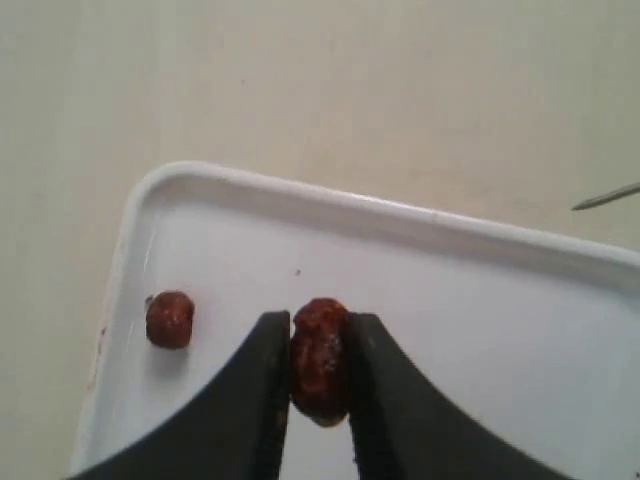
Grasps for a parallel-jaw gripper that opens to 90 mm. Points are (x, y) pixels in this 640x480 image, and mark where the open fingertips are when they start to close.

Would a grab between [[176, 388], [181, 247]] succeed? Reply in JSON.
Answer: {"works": true}

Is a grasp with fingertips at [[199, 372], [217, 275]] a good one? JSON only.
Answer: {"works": false, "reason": "slips"}

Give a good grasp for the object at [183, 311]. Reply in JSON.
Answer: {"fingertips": [[134, 319], [220, 316]]}

